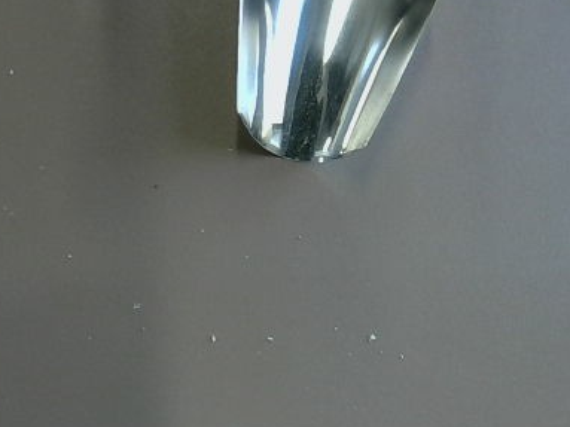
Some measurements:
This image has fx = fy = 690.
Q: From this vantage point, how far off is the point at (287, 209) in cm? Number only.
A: 35.9
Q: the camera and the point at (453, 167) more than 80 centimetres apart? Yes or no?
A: no
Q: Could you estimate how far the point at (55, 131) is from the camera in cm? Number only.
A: 35.1
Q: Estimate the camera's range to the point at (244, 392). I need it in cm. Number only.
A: 35.0
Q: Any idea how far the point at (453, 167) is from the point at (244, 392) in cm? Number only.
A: 15.9
